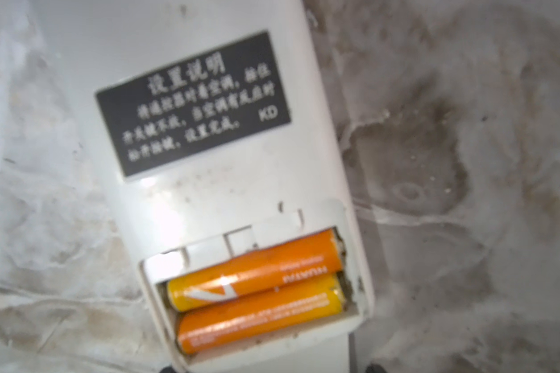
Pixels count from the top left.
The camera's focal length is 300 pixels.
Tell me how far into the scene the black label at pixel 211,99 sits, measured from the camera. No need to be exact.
6 cm
